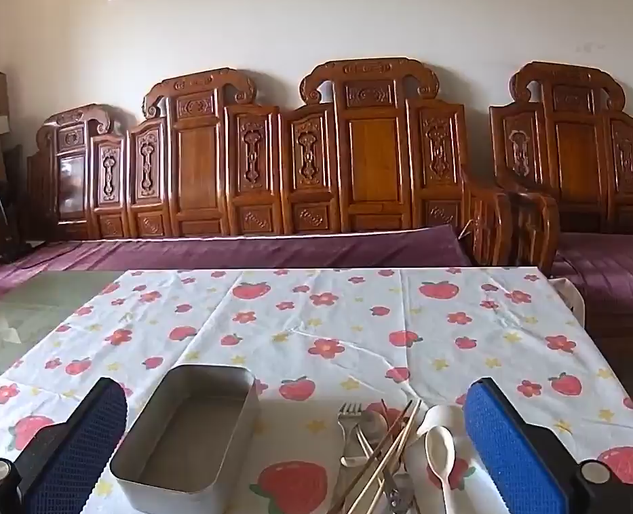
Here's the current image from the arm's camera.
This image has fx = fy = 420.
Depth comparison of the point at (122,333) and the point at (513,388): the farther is the point at (122,333).
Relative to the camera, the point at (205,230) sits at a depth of 1.66 m.
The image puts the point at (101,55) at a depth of 1.62 m.
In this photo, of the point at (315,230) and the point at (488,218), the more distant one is the point at (315,230).
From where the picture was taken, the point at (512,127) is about 1.39 m away.
